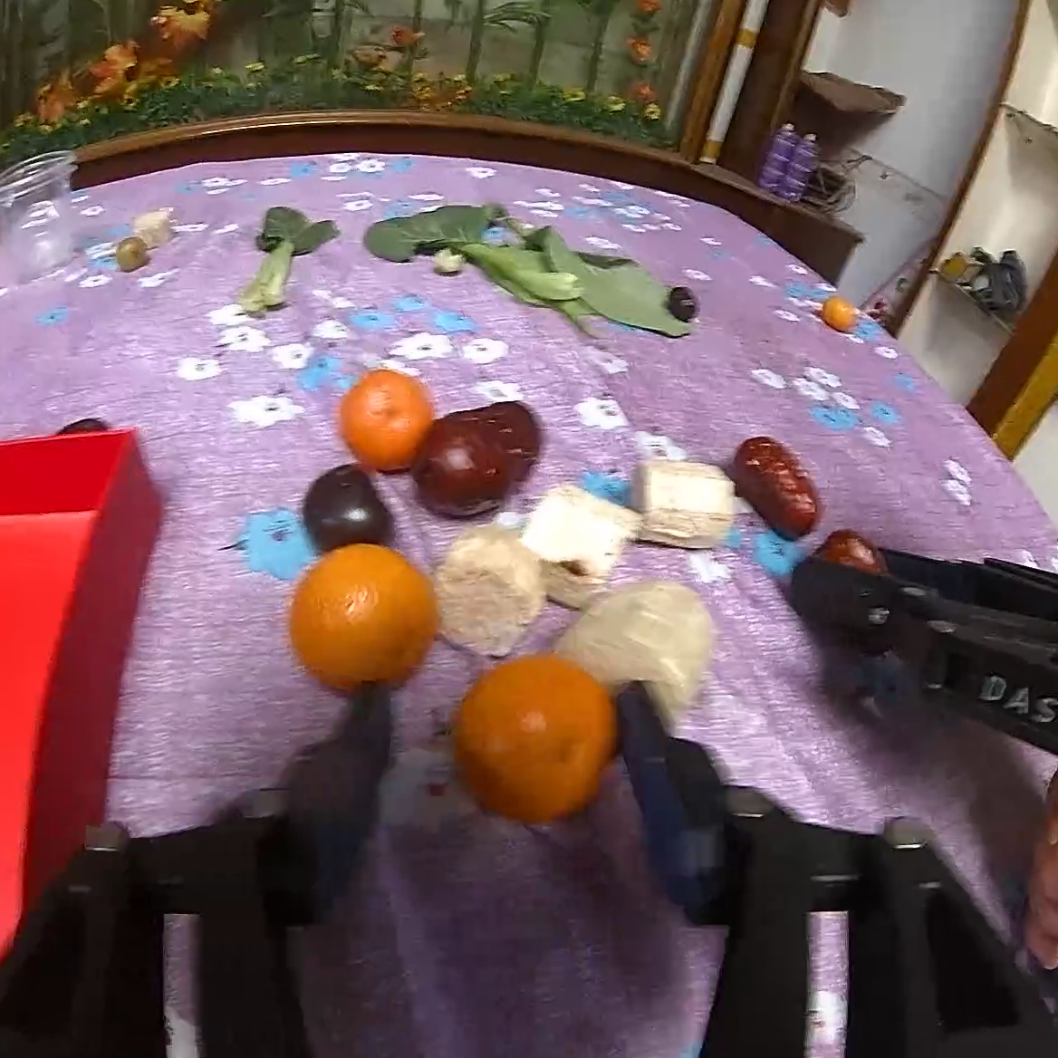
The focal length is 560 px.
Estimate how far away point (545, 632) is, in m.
0.153
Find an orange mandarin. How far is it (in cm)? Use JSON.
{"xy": [533, 737], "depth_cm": 10.3}
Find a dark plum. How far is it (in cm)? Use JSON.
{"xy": [344, 509], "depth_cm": 15.0}
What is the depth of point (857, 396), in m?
0.318
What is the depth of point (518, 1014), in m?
0.089
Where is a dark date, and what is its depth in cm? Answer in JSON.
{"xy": [474, 470], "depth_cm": 16.1}
